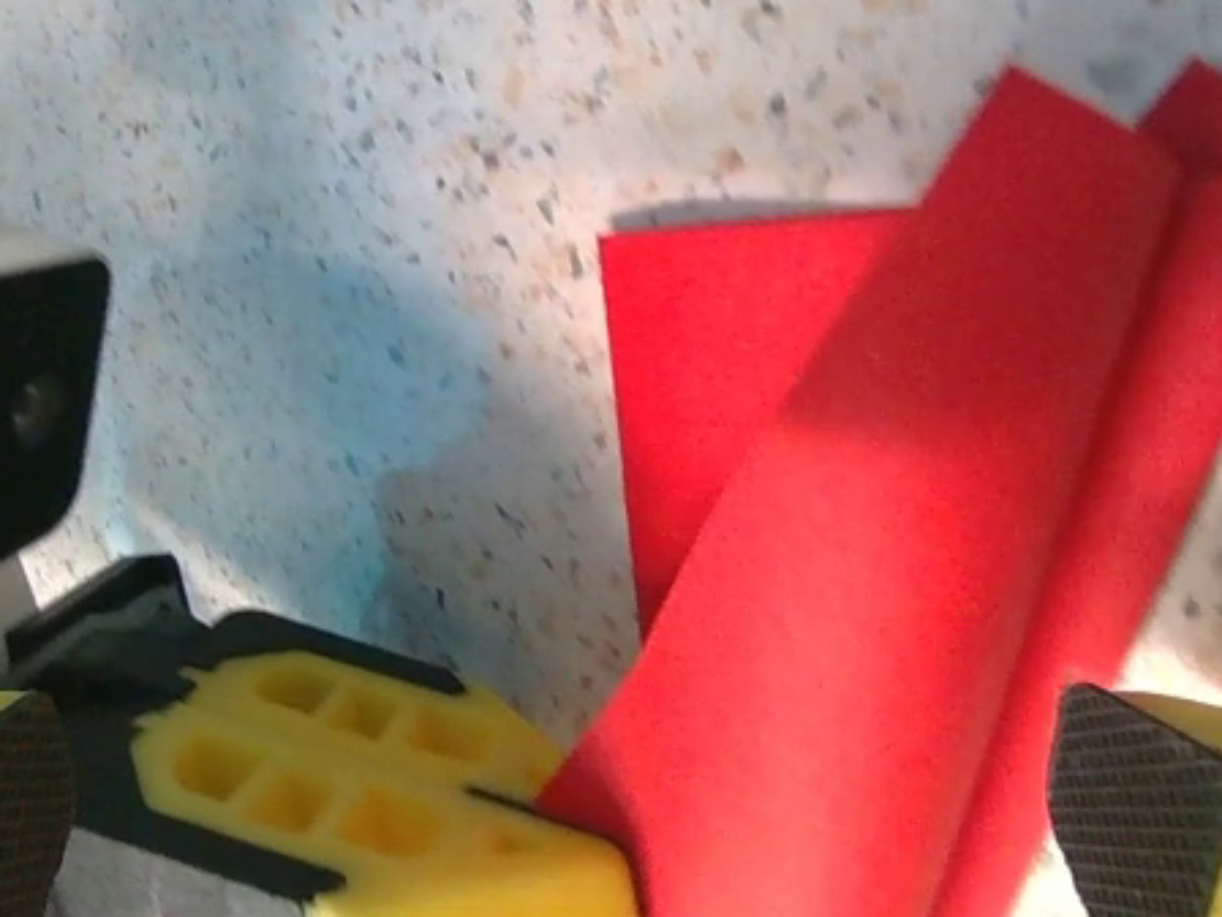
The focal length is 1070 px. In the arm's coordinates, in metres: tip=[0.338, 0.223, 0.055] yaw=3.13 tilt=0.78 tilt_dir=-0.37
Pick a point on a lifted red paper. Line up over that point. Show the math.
Lifted red paper: at (951, 507)
Where the gripper would land: (749, 630)
Gap right in the image ≈ 0.019 m
Gap up in the image ≈ 0.017 m
Image right, in the arm's axes = (cos(yaw), sin(yaw)) = (cos(3.13), sin(3.13)) = (-1.000, 0.012)
Image up, in the arm's axes = (-sin(yaw), cos(yaw)) = (-0.012, -1.000)
Move = gap right × image right + gap up × image up = 0.019 × (-1.000, 0.012) + 0.017 × (-0.012, -1.000) = (-0.019, -0.017) m
Goal = tip + move = (0.338, 0.223) + (-0.019, -0.017) = (0.319, 0.206) m
Length of the move = √((-0.019)² + (-0.017)²) = 0.025 m
Lined up already (within 0.02 m)? 0.025 ≥ 0.02, so no
